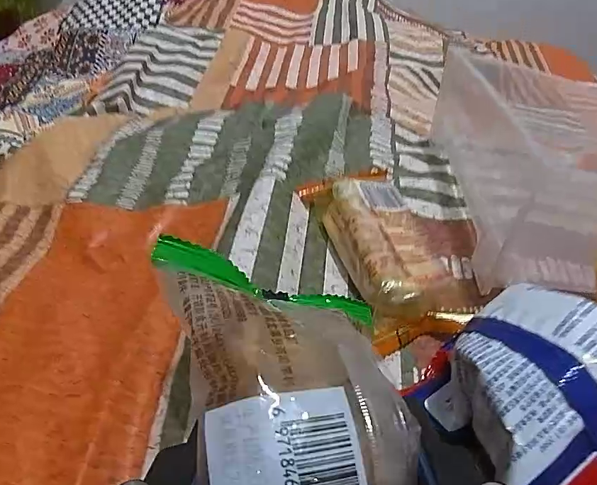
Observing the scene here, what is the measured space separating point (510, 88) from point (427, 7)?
1.420 m

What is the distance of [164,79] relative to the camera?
46.0 centimetres

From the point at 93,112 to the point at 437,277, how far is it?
0.356 m

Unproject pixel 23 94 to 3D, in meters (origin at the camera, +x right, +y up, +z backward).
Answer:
(-0.476, 0.272, -0.619)

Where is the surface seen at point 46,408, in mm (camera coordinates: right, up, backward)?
(-107, -65, -151)

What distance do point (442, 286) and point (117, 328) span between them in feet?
0.493

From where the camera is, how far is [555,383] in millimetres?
104

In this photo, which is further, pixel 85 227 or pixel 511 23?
pixel 511 23

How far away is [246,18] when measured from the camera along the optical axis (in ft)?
1.880

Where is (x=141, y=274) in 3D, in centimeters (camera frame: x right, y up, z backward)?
(-8.1, -1.5, -21.5)

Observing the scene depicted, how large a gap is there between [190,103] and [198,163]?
21.9 cm

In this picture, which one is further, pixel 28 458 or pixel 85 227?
pixel 85 227

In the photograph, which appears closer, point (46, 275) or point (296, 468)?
point (296, 468)

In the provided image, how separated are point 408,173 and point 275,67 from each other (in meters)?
0.320

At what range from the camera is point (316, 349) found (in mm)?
97

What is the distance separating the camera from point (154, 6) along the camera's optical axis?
826 millimetres

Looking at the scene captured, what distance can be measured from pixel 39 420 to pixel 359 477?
141 millimetres

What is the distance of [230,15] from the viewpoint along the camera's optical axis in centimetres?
56.7

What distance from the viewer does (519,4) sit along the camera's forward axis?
4.463 ft

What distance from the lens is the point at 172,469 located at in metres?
0.082

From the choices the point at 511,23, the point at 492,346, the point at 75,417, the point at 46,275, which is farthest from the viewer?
the point at 511,23

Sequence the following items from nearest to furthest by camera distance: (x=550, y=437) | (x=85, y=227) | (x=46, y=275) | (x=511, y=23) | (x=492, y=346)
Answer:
(x=550, y=437) → (x=492, y=346) → (x=46, y=275) → (x=85, y=227) → (x=511, y=23)

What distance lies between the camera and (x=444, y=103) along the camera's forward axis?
28.9cm
